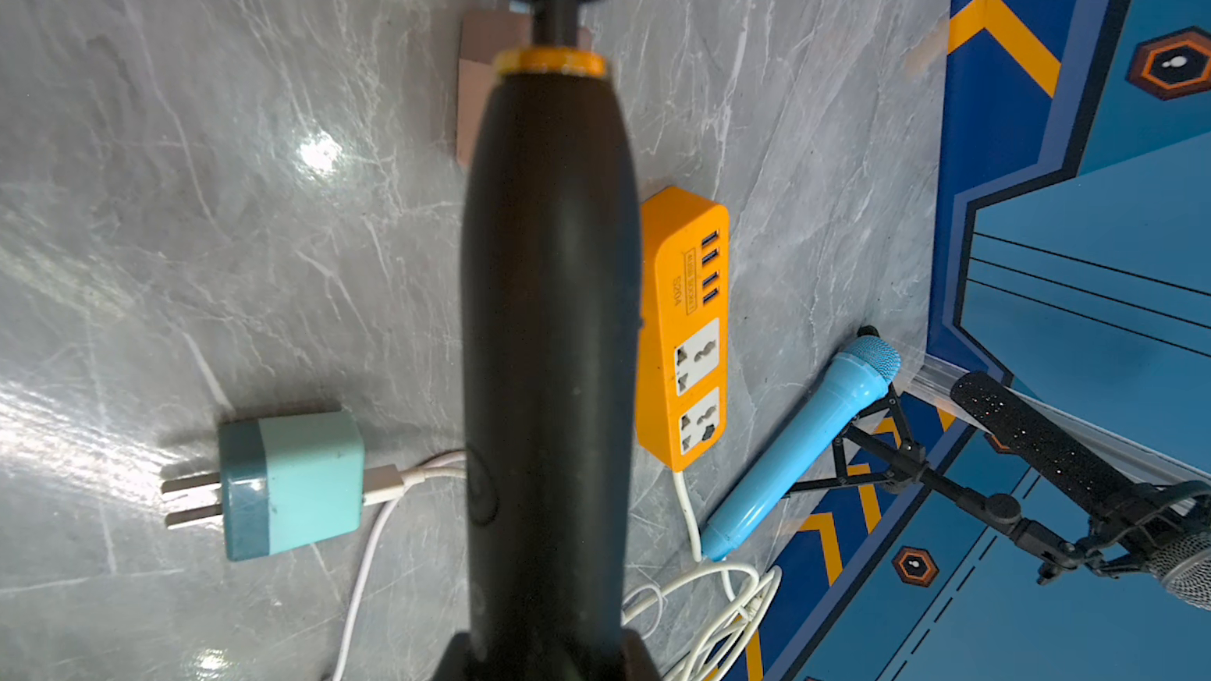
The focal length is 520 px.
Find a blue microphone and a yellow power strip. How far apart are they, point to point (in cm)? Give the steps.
Blue microphone: pixel (863, 367), depth ≈ 45.1 cm
Yellow power strip: pixel (686, 225), depth ≈ 23.7 cm
Offset in the image plane ≈ 21.8 cm
Depth offset = 45.1 − 23.7 = 21.4 cm
Distance = √(offset in the image plane² + depth offset²) = √(21.8² + 21.4²) = 30.5 cm
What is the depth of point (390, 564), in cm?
26.1
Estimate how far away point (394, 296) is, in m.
0.201
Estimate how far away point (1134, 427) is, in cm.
57.0
